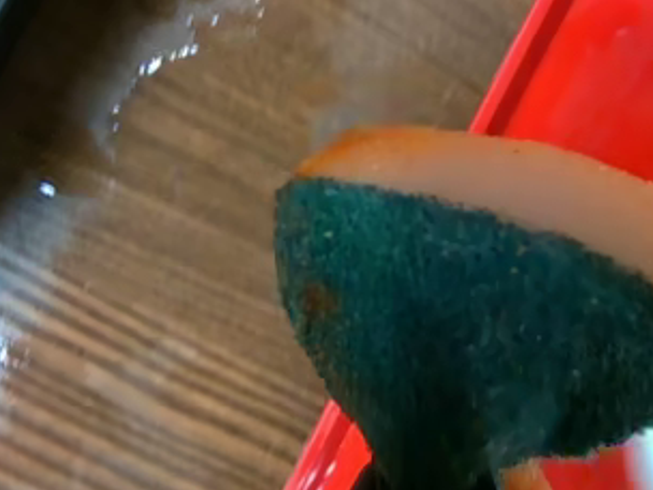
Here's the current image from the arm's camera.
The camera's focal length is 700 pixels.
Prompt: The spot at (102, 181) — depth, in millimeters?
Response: 187 mm

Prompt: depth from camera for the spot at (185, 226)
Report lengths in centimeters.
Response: 19.1 cm

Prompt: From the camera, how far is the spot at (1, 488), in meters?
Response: 0.206 m

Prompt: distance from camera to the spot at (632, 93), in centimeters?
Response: 18.7 cm

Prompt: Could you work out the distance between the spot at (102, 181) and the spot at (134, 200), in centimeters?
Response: 0.9 cm

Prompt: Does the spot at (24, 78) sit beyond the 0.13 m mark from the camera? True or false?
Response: true

